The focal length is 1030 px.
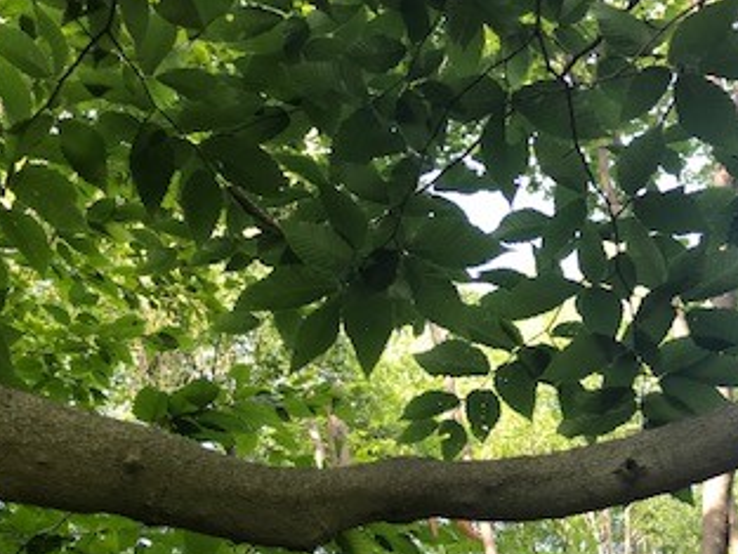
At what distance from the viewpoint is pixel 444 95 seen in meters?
1.66

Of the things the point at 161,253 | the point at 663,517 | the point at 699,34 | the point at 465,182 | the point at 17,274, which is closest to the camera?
the point at 699,34

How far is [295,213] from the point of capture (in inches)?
69.2

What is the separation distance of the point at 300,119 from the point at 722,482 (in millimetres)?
3698

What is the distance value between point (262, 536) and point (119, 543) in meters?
1.50

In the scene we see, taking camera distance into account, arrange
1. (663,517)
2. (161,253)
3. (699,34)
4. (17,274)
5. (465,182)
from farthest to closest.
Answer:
1. (663,517)
2. (17,274)
3. (161,253)
4. (465,182)
5. (699,34)

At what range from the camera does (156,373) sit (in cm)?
1038

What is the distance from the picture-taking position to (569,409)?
159 centimetres

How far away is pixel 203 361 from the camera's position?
1418cm

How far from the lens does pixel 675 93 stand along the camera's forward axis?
1.44 meters

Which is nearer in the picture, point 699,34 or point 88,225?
point 699,34

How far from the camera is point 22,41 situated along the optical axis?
5.16ft

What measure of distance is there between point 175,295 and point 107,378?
120cm

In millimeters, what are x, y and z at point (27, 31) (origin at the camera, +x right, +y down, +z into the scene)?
(-613, -437, 1903)

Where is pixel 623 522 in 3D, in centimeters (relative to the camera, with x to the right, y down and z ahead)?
(544, 523, 2159)

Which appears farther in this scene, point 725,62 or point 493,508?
point 725,62

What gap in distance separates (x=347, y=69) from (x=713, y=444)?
2.97ft

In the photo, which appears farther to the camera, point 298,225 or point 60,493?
point 298,225

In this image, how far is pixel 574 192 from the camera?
5.74 feet

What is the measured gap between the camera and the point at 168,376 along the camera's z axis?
12269 mm

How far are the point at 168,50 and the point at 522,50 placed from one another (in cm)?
60

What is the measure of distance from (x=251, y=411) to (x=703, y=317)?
88 cm

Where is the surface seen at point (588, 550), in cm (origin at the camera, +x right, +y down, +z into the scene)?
(378, 471, 1742)
